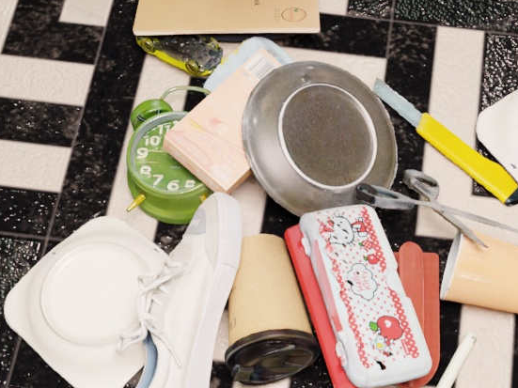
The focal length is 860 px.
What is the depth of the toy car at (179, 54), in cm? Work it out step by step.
Edges: (140, 47), (222, 47)
Actual size across the line of sight ~ 9.3 cm
Size in the image = 222 - 140 = 82 px
Depth = focal length * actual size / size in the image = 860 * 9.3 / 82 = 97.5 cm
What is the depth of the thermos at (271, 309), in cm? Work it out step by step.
Edges: (243, 237), (289, 377)
Actual size across the line of sight ~ 14.5 cm
Size in the image = sqrt((289 - 243)**2 + (377 - 237)**2) = 147 px
Depth = focal length * actual size / size in the image = 860 * 14.5 / 147 = 84.8 cm
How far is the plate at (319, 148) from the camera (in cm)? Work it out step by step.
Edges: (242, 138), (395, 138)
Actual size across the line of sight ~ 16.0 cm
Size in the image = 395 - 242 = 153 px
Depth = focal length * actual size / size in the image = 860 * 16.0 / 153 = 89.9 cm
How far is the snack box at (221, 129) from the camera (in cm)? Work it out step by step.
Edges: (290, 60), (184, 166)
Actual size across the line of sight ~ 15.6 cm
Size in the image = sqrt((290 - 184)**2 + (166 - 60)**2) = 150 px
Depth = focal length * actual size / size in the image = 860 * 15.6 / 150 = 89.4 cm
